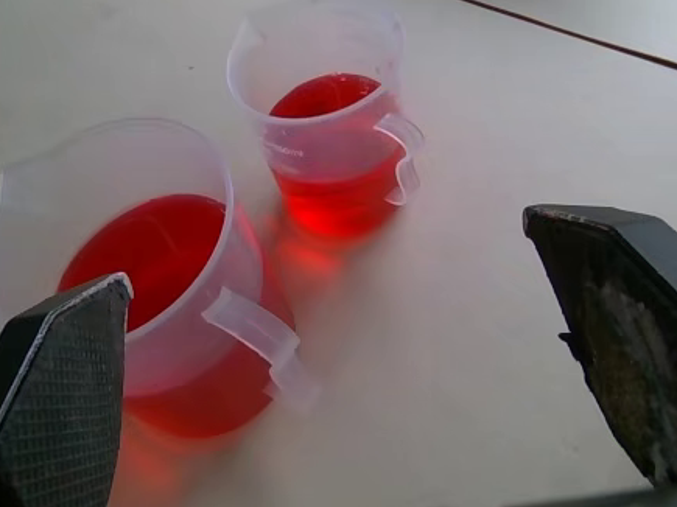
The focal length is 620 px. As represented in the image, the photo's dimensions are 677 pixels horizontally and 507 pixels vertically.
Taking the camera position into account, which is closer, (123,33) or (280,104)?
(280,104)

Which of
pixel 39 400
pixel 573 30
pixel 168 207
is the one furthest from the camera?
pixel 573 30

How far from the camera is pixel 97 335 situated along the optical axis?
0.086 meters

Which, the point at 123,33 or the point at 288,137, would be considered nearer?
the point at 288,137

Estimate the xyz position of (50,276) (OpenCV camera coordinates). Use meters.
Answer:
(-0.110, 0.009, 0.225)

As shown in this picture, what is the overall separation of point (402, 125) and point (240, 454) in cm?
14.8

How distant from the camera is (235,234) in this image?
195mm

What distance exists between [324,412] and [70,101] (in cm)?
26.4

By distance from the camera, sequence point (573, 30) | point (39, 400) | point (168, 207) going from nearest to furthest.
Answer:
point (39, 400)
point (168, 207)
point (573, 30)

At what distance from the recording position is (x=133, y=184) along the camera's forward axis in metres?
0.234

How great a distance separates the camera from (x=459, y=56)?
32.9 cm

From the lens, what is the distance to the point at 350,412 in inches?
9.35

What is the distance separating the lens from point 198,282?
181 millimetres

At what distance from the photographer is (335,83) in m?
0.271

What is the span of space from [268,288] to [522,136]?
5.54 inches

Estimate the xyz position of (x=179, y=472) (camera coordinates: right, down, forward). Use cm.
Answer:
(-6.1, 8.5, 23.3)

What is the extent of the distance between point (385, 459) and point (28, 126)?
29.7cm

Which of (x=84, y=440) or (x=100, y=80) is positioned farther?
(x=100, y=80)

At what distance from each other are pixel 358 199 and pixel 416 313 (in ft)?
0.178

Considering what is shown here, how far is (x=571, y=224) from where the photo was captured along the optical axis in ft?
0.294

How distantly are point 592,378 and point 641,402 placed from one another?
0.039 ft

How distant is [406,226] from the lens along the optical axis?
0.922ft

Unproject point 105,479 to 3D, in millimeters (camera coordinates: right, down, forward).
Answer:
(-31, 30, 79)
